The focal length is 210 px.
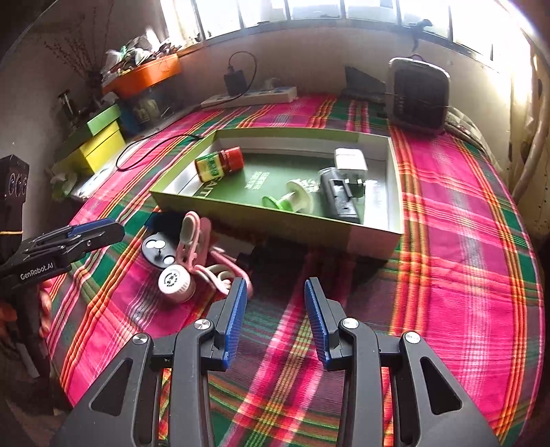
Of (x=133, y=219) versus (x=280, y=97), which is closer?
(x=133, y=219)

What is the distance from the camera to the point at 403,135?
0.27 meters

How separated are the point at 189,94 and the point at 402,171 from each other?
700mm

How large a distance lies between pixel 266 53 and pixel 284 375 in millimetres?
649

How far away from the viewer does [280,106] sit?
41.2cm

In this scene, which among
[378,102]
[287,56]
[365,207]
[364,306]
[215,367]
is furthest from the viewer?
[287,56]

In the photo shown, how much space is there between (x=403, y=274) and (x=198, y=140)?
1.251ft

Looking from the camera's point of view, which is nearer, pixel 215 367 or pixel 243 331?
pixel 215 367

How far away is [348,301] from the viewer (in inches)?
5.40

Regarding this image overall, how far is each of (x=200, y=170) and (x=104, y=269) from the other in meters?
0.17

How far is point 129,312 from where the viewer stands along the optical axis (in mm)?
152

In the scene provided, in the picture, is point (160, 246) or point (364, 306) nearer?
point (364, 306)

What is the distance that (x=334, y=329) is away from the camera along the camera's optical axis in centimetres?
7.4

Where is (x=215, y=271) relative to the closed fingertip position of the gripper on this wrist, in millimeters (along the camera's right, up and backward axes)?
(-46, 6, -27)

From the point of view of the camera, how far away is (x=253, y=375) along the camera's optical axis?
0.12 m

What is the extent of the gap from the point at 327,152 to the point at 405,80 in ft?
0.68

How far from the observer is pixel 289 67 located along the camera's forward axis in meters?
0.44

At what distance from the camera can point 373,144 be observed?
0.22 meters

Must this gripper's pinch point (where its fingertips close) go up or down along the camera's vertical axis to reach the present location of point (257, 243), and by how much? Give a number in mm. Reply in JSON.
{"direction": "up", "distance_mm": 26}

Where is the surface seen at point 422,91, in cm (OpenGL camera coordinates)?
(24.1, 22.5, -22.2)

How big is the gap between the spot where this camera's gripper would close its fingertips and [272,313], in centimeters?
2.5

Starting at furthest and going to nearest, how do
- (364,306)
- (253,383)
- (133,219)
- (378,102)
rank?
(378,102) → (133,219) → (364,306) → (253,383)

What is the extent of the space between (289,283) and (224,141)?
0.779 feet

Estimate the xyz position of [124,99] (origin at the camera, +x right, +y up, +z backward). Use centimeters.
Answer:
(-46.4, 41.1, -44.0)

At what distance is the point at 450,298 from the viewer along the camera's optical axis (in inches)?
4.60

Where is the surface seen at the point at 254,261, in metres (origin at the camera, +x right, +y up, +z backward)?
(-0.016, -0.025, -0.170)

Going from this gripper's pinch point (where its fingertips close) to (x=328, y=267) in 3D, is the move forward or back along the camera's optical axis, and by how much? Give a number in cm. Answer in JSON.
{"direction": "forward", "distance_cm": 2.8}
